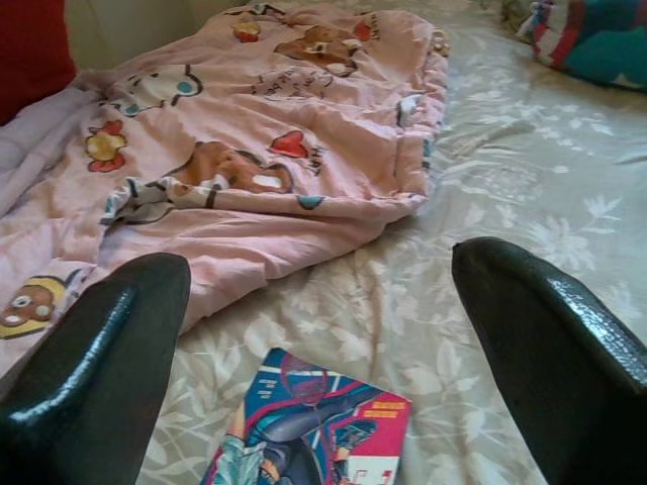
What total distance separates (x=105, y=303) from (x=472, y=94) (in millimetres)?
827

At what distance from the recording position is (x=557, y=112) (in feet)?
2.386

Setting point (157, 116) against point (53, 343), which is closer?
point (53, 343)

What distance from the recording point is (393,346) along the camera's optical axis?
0.404 meters

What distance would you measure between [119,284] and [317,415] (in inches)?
12.14

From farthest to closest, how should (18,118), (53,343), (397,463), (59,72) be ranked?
(59,72)
(18,118)
(397,463)
(53,343)

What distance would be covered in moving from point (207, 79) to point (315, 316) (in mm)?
533

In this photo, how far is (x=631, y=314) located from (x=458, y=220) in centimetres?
21.1

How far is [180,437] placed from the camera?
340 mm

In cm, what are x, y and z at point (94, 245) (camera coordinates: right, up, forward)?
(-24.4, -0.8, 43.6)

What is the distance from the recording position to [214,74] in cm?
75.4

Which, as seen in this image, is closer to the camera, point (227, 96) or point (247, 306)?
point (247, 306)

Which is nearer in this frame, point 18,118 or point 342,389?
point 342,389

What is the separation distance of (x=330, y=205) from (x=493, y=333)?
0.385 metres

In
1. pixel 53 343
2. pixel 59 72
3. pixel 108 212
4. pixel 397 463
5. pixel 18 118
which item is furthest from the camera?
pixel 59 72

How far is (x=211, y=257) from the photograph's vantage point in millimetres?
429

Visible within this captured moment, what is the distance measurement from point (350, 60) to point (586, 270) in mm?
591

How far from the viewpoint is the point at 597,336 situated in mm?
61

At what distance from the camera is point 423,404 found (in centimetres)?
36.3

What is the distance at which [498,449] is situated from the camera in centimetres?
33.7

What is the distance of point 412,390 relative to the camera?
0.372 meters

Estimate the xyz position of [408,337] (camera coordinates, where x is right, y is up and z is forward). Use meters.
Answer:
(0.089, -0.101, 0.411)

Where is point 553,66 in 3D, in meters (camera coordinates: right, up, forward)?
(0.477, 0.353, 0.828)
